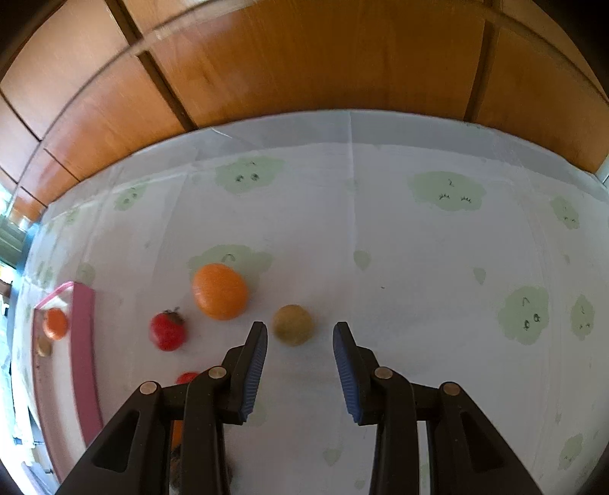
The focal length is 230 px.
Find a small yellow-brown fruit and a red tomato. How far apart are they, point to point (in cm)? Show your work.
Small yellow-brown fruit: pixel (292, 323), depth ≈ 12.7 cm
Red tomato: pixel (168, 330), depth ≈ 13.7 cm
Difference across the image ≈ 8.7 cm
Depth difference = 13.7 − 12.7 = 1.0 cm
Straight-line distance = √(difference across the image² + depth difference²) = √(8.7² + 1.0²) = 8.8 cm
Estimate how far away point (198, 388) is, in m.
0.07
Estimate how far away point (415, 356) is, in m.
0.12
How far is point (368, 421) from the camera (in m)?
0.06
